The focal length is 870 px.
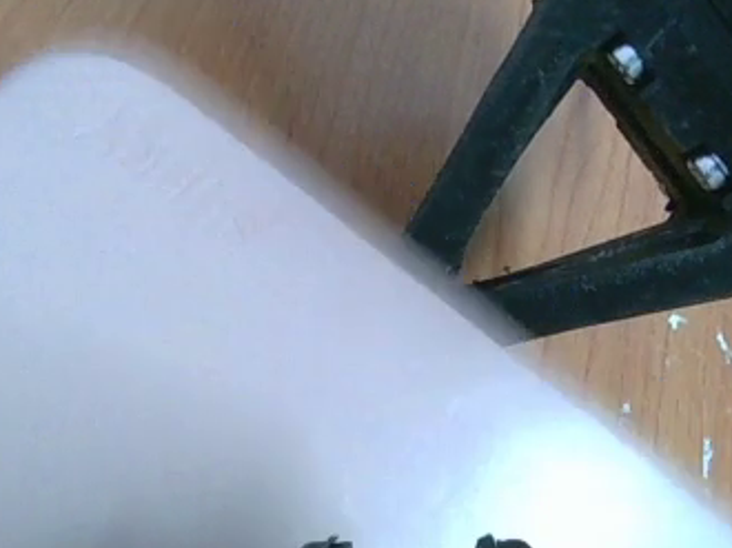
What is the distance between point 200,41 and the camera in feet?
0.56

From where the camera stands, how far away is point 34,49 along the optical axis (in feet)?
0.49

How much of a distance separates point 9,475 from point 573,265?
3.72 inches

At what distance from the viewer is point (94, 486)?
10.4cm

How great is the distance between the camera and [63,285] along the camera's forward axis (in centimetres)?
10.7

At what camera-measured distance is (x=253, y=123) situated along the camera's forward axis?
170 millimetres

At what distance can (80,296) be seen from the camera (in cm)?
10.8

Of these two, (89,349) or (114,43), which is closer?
(89,349)

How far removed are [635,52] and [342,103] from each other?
0.236ft

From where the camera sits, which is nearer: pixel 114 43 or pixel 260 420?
pixel 260 420

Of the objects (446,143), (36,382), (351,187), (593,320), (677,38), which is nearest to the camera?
(36,382)

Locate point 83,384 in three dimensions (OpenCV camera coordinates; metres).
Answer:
(-0.034, 0.013, 0.106)

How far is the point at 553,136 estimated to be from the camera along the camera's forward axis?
218 mm

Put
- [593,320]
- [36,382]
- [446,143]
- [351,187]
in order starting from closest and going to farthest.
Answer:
[36,382] → [593,320] → [351,187] → [446,143]

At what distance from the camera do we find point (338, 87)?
0.18 metres

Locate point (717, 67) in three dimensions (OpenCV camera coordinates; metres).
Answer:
(0.052, -0.030, 0.125)

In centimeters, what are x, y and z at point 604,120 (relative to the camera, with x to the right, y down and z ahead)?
(6.4, -4.1, 23.2)

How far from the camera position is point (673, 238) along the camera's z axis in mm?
145

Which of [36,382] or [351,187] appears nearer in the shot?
[36,382]

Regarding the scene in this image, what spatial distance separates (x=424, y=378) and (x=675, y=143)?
0.05 metres

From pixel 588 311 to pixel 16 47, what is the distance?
0.351ft

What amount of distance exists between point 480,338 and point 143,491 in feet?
0.18

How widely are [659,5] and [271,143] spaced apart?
3.04 inches
